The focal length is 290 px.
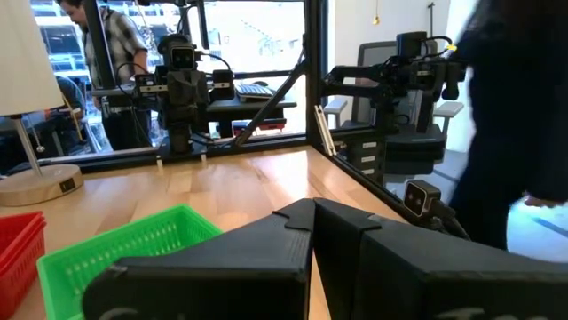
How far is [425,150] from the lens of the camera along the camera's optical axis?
1191mm

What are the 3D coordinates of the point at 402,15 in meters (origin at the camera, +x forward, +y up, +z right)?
(2.531, 1.307, 1.032)

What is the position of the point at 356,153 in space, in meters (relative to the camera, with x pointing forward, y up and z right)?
(0.778, 0.026, 0.189)

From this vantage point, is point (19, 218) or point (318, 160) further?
point (318, 160)

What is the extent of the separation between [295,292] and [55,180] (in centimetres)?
65.2

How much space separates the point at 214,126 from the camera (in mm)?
954

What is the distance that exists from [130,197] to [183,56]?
290 mm

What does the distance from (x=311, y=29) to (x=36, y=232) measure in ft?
2.048

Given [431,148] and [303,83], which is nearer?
[303,83]

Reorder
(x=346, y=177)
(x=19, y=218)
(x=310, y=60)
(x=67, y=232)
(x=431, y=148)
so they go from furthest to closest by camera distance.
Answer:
(x=431, y=148) > (x=310, y=60) > (x=346, y=177) > (x=67, y=232) > (x=19, y=218)

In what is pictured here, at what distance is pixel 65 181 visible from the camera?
53.4 centimetres

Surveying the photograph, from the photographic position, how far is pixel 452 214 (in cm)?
38.3

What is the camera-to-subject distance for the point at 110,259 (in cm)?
30.0

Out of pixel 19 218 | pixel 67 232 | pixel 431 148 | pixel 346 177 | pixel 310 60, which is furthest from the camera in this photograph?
pixel 431 148

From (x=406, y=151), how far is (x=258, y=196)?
2.917 feet

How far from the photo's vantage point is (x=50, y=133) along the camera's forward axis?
185.8cm

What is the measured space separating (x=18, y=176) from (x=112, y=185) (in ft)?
0.543

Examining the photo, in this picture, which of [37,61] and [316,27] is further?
[316,27]

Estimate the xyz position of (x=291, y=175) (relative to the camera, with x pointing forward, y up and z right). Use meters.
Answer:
(0.568, -0.025, 0.010)

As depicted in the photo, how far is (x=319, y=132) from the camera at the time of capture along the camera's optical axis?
0.726 metres

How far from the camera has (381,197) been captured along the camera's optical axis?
47.9cm

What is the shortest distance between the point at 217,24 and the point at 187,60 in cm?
230.4

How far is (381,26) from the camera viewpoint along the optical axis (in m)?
2.544
